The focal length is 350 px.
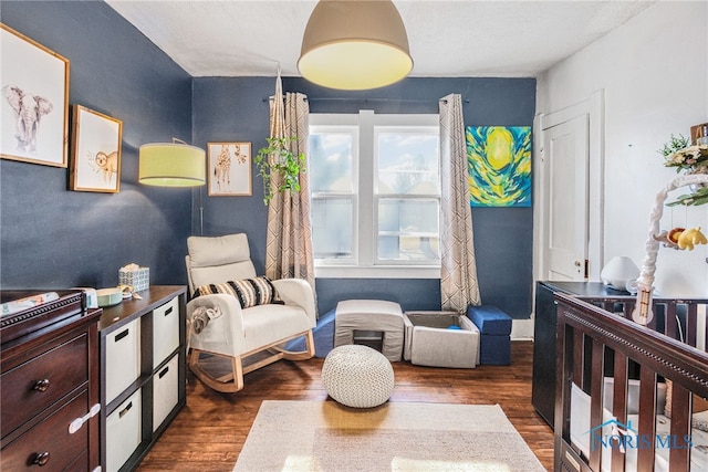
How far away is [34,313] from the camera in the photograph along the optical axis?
1.06 meters

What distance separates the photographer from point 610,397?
1.37 meters

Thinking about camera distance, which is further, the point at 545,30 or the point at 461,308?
the point at 461,308

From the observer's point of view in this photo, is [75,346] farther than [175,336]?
No

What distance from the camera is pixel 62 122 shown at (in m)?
1.70

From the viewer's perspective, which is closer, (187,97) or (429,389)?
(429,389)

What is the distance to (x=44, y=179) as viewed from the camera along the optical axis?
1650 millimetres

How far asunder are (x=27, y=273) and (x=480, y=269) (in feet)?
10.6

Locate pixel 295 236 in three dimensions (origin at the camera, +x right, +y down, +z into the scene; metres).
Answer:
(-0.52, 0.00, 3.12)

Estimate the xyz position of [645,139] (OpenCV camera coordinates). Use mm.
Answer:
(1766, -583, 2109)

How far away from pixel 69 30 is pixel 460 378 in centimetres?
319

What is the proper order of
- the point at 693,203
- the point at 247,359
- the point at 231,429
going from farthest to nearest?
the point at 247,359 → the point at 231,429 → the point at 693,203

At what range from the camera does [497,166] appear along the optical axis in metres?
3.24

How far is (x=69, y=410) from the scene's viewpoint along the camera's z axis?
1199 mm

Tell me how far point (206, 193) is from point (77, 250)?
4.88ft

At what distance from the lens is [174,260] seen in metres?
2.96

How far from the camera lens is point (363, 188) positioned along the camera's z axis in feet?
10.7

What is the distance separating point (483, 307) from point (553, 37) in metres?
2.17

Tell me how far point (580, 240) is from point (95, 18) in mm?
3522

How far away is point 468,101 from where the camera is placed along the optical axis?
10.6 ft

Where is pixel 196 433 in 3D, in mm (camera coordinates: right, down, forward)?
(-871, 1095, 1925)

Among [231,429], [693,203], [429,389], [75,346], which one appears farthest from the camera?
[429,389]

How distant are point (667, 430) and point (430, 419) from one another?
3.68 feet
